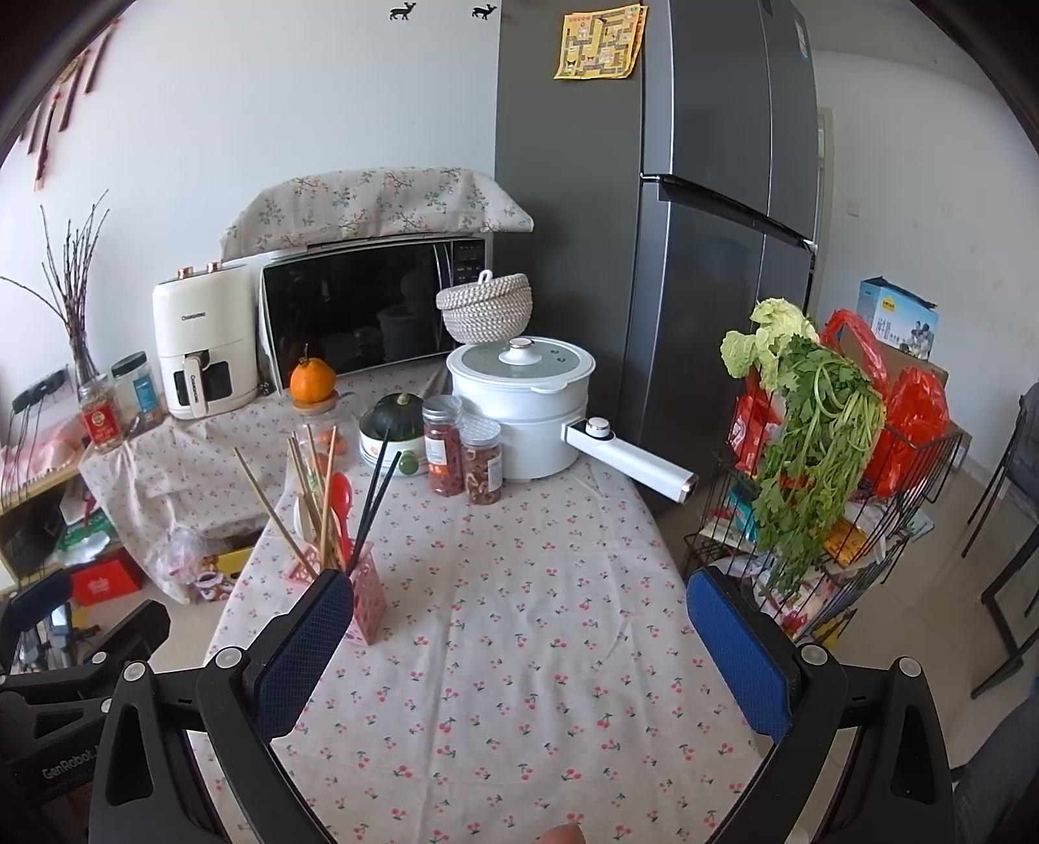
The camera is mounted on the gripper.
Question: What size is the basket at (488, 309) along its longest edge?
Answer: 157 mm.

